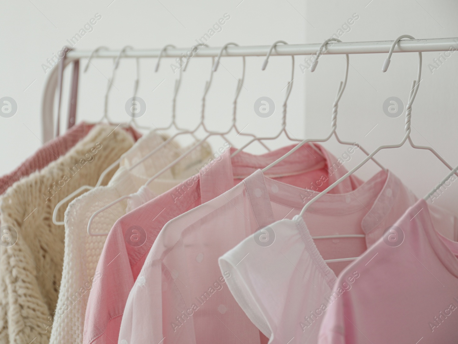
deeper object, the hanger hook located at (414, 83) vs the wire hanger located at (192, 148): The wire hanger
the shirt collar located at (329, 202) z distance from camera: 63.4 cm
